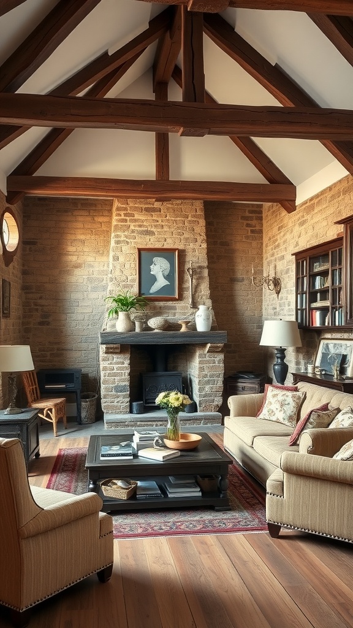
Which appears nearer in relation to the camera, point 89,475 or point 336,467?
point 336,467

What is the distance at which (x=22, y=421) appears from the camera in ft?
15.7

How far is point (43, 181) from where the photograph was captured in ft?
22.9

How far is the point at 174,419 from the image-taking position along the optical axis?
172 inches

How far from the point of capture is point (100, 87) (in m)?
6.42

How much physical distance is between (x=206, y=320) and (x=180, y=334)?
0.46m

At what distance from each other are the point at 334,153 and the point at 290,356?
3036 millimetres

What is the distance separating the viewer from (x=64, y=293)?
8.28 m

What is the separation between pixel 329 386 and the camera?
5496 millimetres

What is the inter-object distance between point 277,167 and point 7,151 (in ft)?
12.2

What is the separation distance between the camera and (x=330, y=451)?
3717mm

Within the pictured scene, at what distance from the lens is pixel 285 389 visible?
5301 millimetres

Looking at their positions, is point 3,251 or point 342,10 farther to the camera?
point 3,251

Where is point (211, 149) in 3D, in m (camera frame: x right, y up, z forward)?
(0.52, 2.41, 7.53)

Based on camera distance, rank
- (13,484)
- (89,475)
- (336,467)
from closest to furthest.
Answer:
1. (13,484)
2. (336,467)
3. (89,475)

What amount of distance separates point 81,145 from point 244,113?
323 cm

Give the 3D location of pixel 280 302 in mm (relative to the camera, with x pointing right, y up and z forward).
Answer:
(1614, 176, 8000)

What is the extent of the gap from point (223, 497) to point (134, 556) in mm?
1071

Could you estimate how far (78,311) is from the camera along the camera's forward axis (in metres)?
8.30

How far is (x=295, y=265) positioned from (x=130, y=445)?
3.99 m

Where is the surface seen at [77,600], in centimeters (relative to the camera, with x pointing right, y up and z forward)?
(-53, -152, 274)

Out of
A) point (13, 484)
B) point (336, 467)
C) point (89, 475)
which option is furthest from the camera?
point (89, 475)
